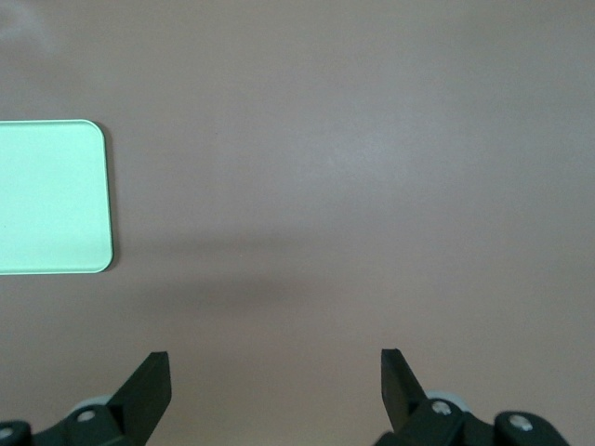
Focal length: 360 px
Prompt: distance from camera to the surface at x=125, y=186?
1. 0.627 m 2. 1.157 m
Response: 1

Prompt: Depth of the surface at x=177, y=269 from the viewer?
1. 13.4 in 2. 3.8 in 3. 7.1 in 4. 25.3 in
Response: 4

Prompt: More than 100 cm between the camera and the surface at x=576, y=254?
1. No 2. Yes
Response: 1

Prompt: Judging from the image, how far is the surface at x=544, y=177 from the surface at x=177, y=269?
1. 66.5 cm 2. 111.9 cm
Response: 1

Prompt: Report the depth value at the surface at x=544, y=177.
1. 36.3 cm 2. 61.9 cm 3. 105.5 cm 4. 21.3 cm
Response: 2

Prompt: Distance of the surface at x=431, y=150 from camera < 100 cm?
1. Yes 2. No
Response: 1

